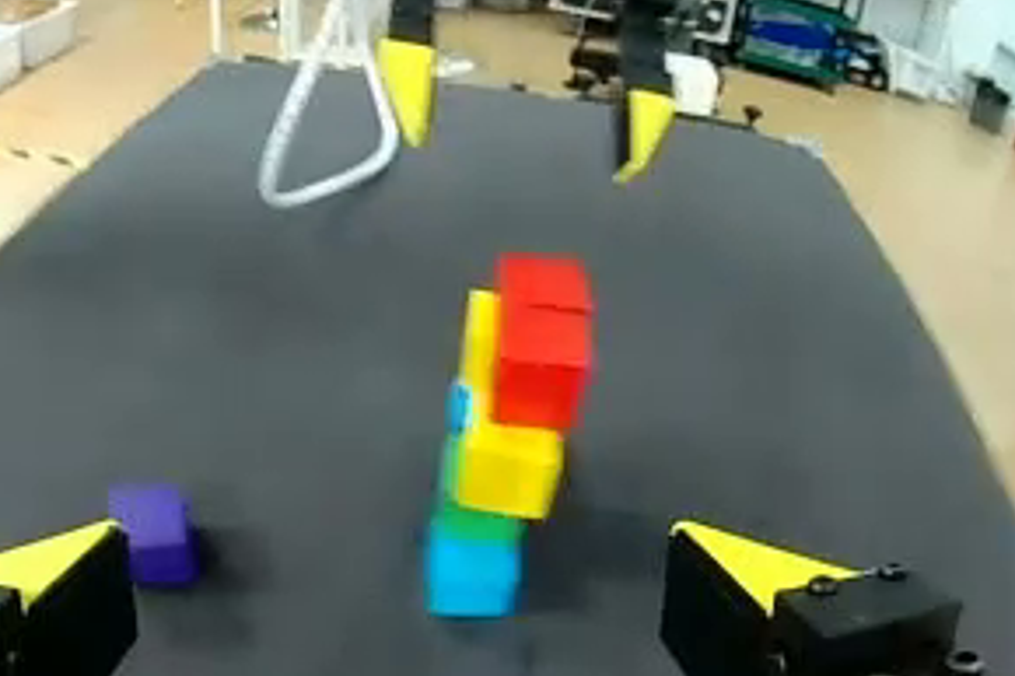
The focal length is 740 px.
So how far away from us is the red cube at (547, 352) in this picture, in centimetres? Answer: 23.6 centimetres
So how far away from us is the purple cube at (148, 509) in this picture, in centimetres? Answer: 27.1 centimetres
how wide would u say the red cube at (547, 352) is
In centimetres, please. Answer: 2.9 centimetres
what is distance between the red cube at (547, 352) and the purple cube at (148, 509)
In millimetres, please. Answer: 168 millimetres
